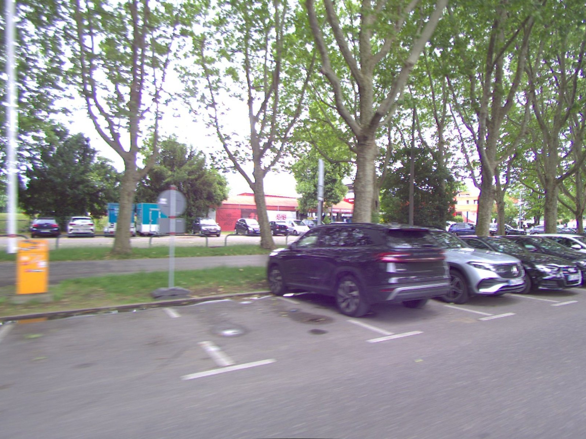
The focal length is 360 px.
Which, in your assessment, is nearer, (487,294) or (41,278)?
(41,278)

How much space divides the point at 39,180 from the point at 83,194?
10.8 ft

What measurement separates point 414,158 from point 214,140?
1342 cm

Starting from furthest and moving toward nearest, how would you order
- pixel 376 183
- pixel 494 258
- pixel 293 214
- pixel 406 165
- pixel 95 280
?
pixel 293 214 > pixel 406 165 > pixel 376 183 > pixel 95 280 > pixel 494 258

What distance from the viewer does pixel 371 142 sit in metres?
12.0

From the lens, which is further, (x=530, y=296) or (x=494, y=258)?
(x=530, y=296)

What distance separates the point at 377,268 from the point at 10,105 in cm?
779

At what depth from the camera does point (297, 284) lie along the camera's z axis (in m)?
7.74

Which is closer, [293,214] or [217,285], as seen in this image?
[217,285]

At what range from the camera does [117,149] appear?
49.8 feet

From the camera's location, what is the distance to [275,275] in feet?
28.8

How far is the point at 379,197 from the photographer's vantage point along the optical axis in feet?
87.5

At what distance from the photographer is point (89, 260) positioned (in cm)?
1305

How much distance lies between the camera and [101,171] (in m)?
31.4

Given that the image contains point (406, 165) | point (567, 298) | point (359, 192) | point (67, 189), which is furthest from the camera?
point (67, 189)

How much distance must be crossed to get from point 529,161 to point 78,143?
149 feet

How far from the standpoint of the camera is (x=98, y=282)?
9.23 m

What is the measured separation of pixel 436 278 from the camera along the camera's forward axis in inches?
239

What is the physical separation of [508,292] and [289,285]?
525cm

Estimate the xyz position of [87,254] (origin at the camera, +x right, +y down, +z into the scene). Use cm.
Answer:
(-804, 132, 1428)

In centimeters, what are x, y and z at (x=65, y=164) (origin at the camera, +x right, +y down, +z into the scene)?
(-1847, -426, 2969)

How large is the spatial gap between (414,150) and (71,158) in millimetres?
26696

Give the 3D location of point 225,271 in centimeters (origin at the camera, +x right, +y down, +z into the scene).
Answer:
(-203, 151, 1095)
